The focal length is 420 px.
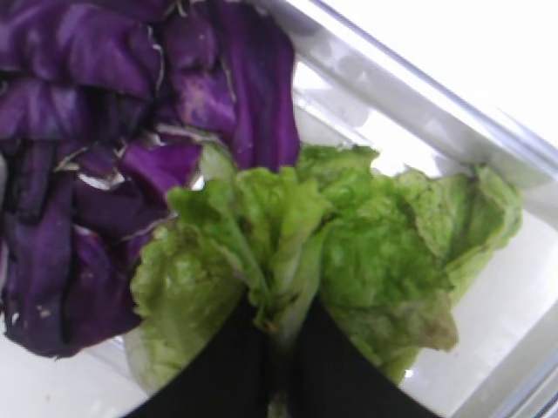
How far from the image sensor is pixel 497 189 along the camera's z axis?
0.11 metres

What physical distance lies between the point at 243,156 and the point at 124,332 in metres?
0.06

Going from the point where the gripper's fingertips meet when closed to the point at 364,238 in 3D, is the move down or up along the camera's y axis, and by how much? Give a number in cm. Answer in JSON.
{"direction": "up", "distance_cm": 2.3}

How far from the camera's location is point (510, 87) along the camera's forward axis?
0.397 feet

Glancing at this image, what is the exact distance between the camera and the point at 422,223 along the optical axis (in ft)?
0.39

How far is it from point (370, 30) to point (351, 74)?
0.02 meters

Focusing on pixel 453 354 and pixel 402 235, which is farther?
pixel 453 354

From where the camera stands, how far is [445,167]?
0.12 m

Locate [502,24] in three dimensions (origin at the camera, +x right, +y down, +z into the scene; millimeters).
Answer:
(61, -47, 118)

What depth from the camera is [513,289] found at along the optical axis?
0.13 m

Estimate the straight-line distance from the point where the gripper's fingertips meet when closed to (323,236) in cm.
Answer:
3.1

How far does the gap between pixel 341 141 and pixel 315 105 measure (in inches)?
0.50

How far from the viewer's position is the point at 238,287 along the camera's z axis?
99 mm

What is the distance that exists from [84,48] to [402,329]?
0.332ft

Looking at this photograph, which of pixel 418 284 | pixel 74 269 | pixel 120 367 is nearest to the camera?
pixel 120 367

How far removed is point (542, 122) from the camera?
12.2 cm

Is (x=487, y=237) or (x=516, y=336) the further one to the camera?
(x=516, y=336)

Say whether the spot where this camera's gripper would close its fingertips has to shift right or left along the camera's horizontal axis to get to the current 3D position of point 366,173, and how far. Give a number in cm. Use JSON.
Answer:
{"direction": "right", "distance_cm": 2.3}

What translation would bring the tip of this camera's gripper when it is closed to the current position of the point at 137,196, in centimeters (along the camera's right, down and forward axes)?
(-4.1, -3.3, 0.3)

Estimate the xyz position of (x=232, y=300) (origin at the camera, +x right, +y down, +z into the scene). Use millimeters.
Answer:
(-11, 24, 99)

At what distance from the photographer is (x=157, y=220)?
122 mm

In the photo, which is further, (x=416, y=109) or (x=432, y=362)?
(x=416, y=109)

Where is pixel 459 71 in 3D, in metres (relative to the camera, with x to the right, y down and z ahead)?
(0.050, -0.035, 0.121)

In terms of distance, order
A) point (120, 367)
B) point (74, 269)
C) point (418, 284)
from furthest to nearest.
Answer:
point (74, 269)
point (418, 284)
point (120, 367)

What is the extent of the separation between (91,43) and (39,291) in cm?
7.0

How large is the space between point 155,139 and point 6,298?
0.07 metres

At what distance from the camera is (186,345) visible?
3.77 inches
